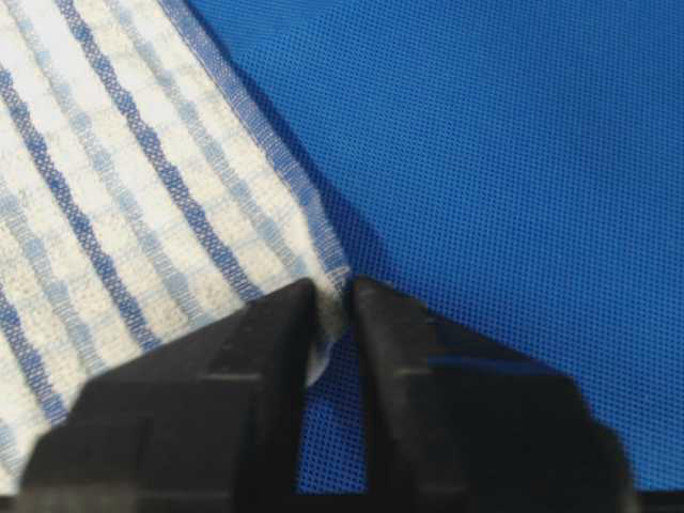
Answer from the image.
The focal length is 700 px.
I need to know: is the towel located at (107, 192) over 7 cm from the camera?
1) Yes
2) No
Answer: 1
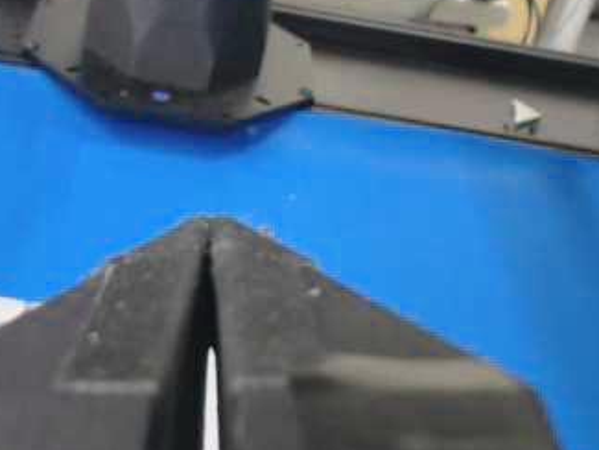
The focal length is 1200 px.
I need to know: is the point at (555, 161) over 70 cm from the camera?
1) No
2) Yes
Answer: 2
